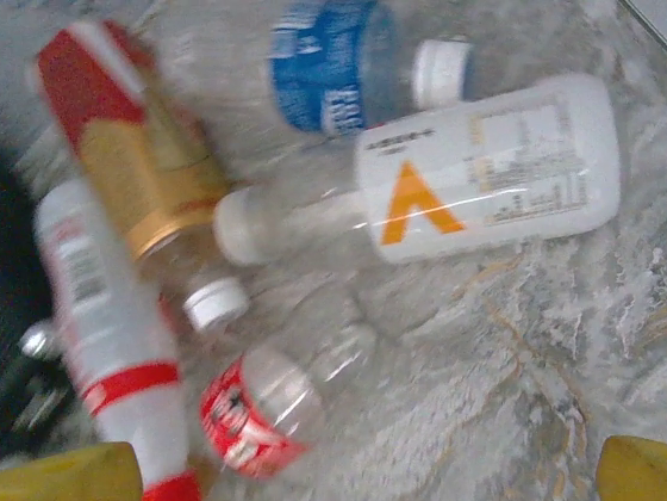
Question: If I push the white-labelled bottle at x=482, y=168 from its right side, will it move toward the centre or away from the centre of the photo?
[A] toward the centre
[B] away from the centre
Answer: [A] toward the centre

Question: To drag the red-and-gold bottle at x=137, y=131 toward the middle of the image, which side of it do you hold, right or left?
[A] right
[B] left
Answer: [A] right

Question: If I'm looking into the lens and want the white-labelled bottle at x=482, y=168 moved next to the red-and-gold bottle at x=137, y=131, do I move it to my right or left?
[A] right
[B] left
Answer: [A] right

